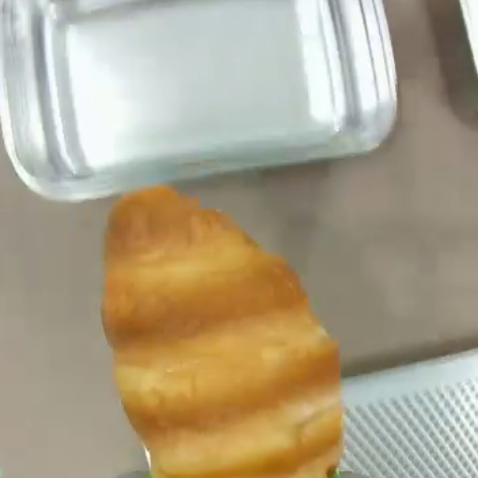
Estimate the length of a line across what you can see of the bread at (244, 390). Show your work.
Real size ≈ 4.5 cm
Opposite edges: (139, 433), (338, 353)
Apparent size = sqrt((338 - 139)^2 + (433 - 353)^2) = 214 px
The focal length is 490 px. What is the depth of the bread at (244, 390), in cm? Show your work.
Distance = focal length * real size / apparent size = 490 * 4.5 / 214 = 10.3 cm
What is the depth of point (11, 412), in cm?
29.1
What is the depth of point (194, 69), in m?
0.250
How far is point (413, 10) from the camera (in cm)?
25.3
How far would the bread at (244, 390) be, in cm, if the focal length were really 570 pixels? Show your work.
Distance = focal length * real size / apparent size = 570 * 4.5 / 214 = 12.0 cm
